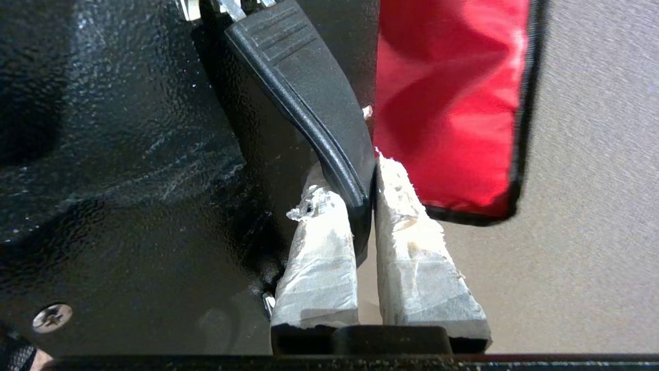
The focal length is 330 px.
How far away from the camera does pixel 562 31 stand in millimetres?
200

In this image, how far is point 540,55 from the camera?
0.213 m

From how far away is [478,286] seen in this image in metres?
0.340

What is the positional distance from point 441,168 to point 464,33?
0.110 m

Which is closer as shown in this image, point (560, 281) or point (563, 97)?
point (563, 97)

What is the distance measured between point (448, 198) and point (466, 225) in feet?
0.106

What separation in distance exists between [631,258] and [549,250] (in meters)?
0.052

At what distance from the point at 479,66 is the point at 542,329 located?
0.859 ft

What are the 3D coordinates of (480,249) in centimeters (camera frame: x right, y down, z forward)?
(14.3, 5.9, 31.6)

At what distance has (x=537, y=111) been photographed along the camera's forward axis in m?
0.230

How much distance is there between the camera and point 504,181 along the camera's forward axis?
26.9 centimetres

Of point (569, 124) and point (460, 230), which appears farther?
point (460, 230)

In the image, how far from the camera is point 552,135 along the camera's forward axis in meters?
0.232

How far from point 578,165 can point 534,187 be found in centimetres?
3.4

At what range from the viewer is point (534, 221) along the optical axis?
0.272m

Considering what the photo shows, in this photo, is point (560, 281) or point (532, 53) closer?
point (532, 53)

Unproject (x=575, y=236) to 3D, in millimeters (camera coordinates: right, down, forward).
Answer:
(193, 38, 259)

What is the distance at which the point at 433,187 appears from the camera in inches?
11.99

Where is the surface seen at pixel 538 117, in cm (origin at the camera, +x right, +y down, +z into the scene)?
(14.6, -5.0, 23.1)

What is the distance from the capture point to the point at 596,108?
0.689ft

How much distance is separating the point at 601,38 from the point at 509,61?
0.048m
